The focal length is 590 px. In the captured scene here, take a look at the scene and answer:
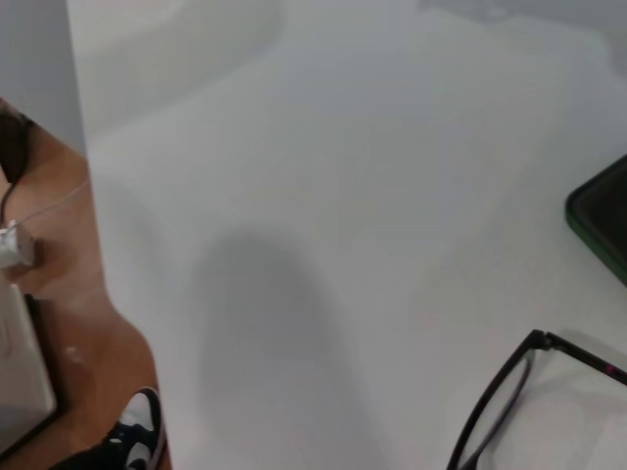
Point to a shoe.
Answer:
(136, 441)

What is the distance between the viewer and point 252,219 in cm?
34.3

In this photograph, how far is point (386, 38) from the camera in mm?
355

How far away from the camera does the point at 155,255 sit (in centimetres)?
36.4

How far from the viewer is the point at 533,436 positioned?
0.254m

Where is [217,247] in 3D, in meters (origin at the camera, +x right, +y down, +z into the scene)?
(-0.060, 0.006, 0.346)

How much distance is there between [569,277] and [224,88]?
0.794 feet

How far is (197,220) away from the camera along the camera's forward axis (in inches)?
14.15

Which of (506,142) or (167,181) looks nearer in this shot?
(506,142)

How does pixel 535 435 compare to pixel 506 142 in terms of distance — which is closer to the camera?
pixel 535 435

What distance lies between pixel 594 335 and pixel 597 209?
0.055 m

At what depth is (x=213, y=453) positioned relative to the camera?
0.992ft

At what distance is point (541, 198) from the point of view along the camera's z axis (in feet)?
0.941

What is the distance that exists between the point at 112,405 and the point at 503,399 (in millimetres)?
1221

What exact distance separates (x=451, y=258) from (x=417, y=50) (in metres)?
0.130

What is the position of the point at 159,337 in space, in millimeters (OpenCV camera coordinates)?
(-92, 58, 342)

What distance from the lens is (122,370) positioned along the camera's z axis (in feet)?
4.376

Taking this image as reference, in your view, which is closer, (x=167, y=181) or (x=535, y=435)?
(x=535, y=435)
